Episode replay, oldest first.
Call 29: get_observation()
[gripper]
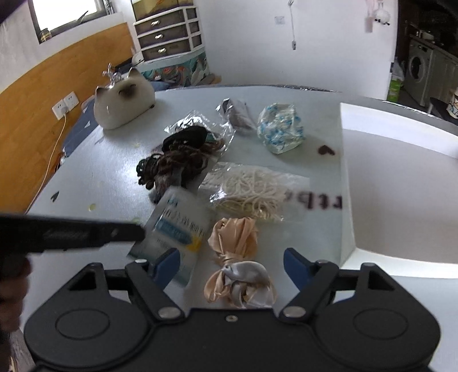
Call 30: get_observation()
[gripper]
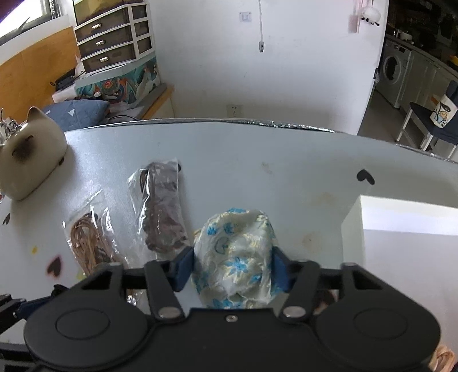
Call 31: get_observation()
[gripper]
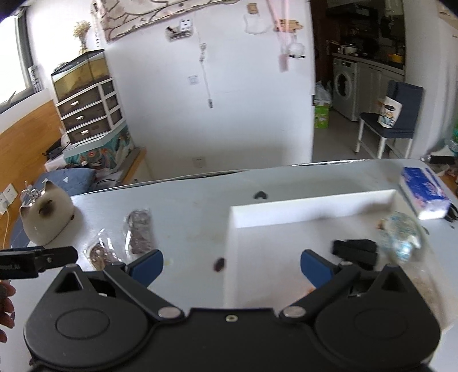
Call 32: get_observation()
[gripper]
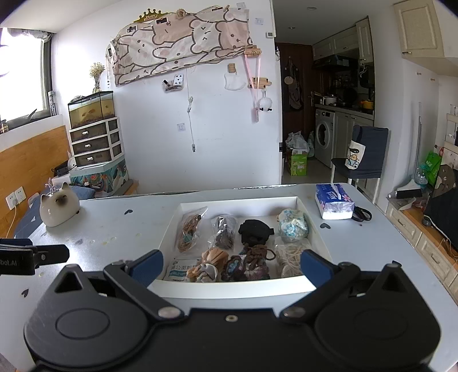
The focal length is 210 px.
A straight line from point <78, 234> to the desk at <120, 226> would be 15.9 centimetres long.
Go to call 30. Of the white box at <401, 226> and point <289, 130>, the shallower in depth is the white box at <401, 226>.
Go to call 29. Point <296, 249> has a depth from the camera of 22.1 centimetres.
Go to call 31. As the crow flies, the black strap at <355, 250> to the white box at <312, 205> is 11.2 centimetres.
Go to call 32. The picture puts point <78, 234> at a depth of 53.4 centimetres.
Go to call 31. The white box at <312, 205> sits 35.0 centimetres from the camera.
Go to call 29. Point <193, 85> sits 109.1 centimetres from the camera.
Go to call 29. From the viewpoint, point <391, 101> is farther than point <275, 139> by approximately 149.5 centimetres.
